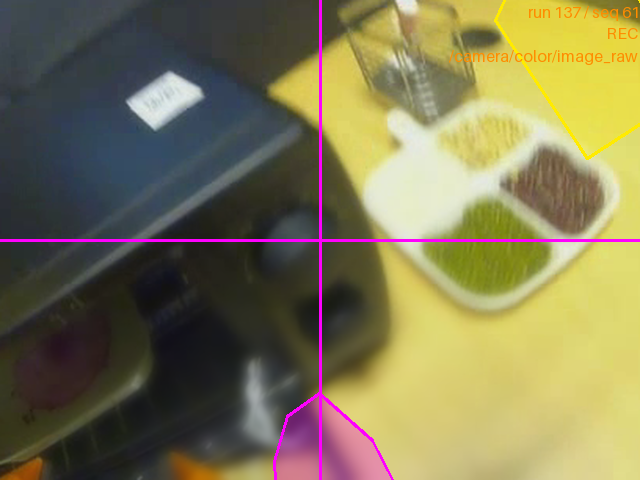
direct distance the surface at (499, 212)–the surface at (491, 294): 72 mm
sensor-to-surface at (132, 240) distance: 176 mm
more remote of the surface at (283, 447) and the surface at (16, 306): the surface at (283, 447)
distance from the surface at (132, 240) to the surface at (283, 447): 185 mm
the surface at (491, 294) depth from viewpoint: 325 mm
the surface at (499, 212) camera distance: 360 mm
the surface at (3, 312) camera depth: 175 mm
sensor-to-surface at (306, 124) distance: 192 mm
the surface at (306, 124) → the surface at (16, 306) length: 143 mm
